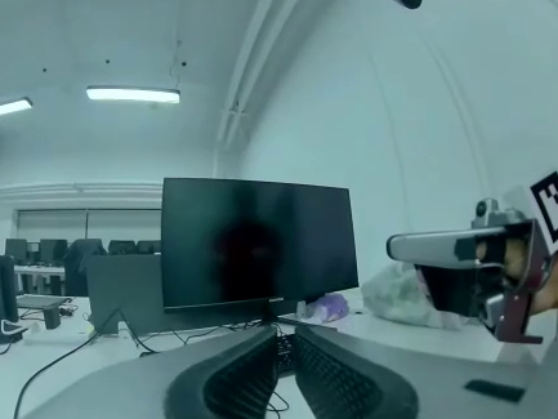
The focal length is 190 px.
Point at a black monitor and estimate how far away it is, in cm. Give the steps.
Pixel: (239, 240)
Opposite edges: (259, 182), (259, 301)
Size in the image = 301 - 182 = 119 px
True size: about 35.7 cm
Depth = focal length * true size / size in the image = 190 * 35.7 / 119 = 57.0 cm
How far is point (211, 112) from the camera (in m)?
2.937
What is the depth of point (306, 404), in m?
0.260
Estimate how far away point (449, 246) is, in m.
0.142
